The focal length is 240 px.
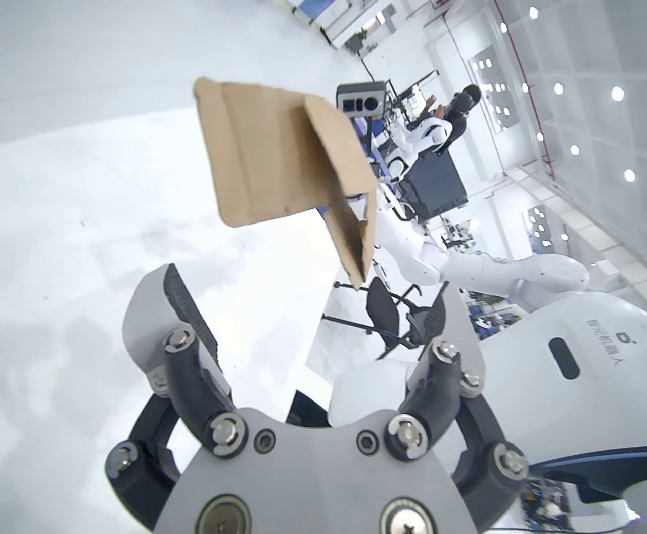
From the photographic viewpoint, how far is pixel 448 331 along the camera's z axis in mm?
92

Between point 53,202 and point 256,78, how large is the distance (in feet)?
9.34

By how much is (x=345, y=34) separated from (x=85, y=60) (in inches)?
248.88

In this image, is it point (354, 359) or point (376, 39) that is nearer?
point (354, 359)

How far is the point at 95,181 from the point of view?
33.9 centimetres

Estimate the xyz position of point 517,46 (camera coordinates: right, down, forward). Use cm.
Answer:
(429.7, -480.8, 452.7)

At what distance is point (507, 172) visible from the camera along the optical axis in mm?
5780

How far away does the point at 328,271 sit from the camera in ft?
2.57

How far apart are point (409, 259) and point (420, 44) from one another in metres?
7.32

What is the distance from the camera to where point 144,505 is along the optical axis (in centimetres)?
5.3

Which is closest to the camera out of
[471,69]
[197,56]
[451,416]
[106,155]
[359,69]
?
[451,416]

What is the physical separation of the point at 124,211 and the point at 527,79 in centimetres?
779.1

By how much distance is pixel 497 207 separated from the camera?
571.1 centimetres

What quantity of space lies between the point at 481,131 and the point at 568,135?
1787mm

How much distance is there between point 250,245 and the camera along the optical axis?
55.4 centimetres

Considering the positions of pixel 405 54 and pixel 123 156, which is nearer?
pixel 123 156

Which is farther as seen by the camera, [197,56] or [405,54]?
[405,54]

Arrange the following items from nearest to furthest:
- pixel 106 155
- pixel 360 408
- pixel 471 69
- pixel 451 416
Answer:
1. pixel 451 416
2. pixel 106 155
3. pixel 360 408
4. pixel 471 69

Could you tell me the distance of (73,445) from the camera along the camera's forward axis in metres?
0.23

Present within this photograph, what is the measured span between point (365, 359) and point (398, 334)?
0.52m

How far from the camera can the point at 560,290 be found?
46.8 cm

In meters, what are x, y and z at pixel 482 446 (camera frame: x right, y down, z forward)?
(0.047, 0.048, 0.063)

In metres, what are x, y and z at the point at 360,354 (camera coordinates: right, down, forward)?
(0.397, 0.704, 2.086)
